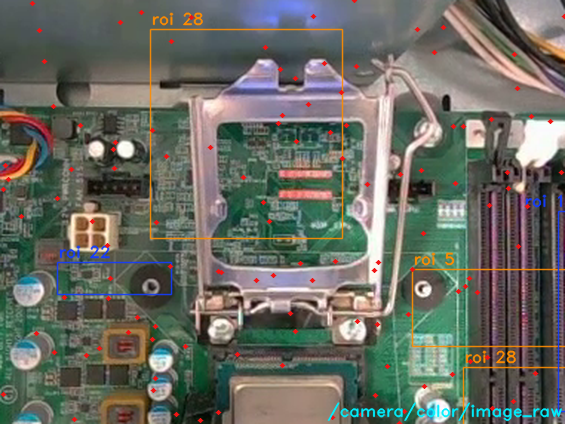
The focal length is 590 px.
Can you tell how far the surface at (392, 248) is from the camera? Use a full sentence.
The distance from the camera to the surface at (392, 248) is 165 mm.
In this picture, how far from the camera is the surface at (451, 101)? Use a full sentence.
Looking through the camera, the surface at (451, 101) is about 178 mm away.
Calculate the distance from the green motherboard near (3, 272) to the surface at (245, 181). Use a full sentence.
The distance separating the green motherboard near (3, 272) and the surface at (245, 181) is roughly 71 mm.
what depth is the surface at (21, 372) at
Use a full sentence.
The range from the camera to the surface at (21, 372) is 159 mm.
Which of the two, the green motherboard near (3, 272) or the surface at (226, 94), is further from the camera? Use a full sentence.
Ranking the green motherboard near (3, 272) and the surface at (226, 94) by depth, the farther comes out as the green motherboard near (3, 272).
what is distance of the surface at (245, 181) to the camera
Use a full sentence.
The z-distance from the camera to the surface at (245, 181) is 164 mm.
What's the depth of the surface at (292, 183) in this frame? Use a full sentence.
By my estimate, the surface at (292, 183) is 164 mm from the camera.
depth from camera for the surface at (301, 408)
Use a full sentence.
Looking through the camera, the surface at (301, 408) is about 155 mm away.
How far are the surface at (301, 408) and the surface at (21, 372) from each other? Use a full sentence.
The segment joining the surface at (301, 408) and the surface at (21, 372) has a length of 77 mm.
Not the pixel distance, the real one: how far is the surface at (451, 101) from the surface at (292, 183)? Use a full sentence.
The estimated distance from the surface at (292, 183) to the surface at (451, 101) is 56 mm.
